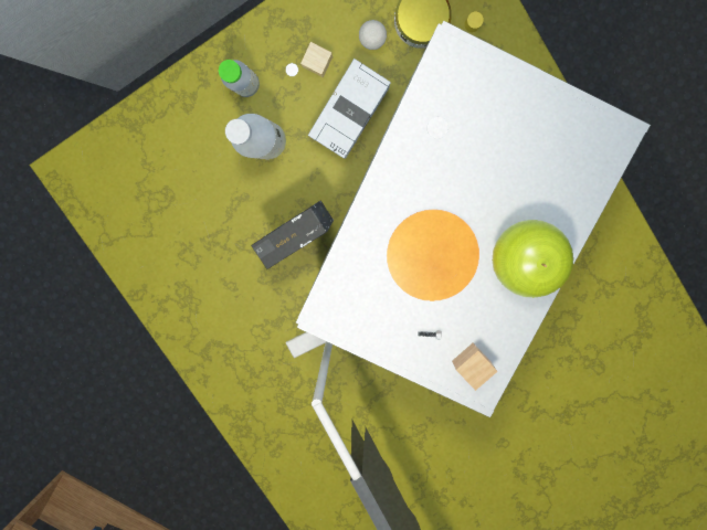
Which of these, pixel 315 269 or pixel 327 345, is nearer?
pixel 327 345

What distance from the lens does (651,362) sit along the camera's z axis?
39.86 inches

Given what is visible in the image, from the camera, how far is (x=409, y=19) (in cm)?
89.9

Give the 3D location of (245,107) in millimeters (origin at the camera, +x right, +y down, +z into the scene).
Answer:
(-173, -252, 958)

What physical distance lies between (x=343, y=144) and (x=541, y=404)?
557mm

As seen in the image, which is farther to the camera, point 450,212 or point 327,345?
point 327,345

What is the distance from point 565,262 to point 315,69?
51.6 centimetres

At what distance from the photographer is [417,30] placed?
901 millimetres

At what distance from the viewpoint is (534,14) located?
64.54 inches

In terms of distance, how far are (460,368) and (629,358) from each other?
514 mm

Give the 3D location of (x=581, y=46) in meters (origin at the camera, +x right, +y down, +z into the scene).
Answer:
(0.630, -0.602, 1.650)

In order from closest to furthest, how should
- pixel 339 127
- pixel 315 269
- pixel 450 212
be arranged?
pixel 450 212, pixel 339 127, pixel 315 269

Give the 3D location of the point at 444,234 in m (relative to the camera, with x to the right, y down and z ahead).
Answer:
(0.098, -0.033, 0.646)

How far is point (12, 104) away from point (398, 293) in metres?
1.537

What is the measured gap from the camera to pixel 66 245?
176.4cm

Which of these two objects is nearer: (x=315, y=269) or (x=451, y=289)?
(x=451, y=289)

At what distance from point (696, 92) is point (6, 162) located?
196.9 cm

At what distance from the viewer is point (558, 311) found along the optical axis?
1002mm

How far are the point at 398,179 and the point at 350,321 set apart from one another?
16.5cm

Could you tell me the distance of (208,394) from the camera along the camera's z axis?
3.398ft

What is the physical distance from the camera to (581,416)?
3.379ft

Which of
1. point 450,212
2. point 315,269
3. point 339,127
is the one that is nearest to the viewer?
point 450,212

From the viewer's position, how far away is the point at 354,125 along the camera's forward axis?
0.890m
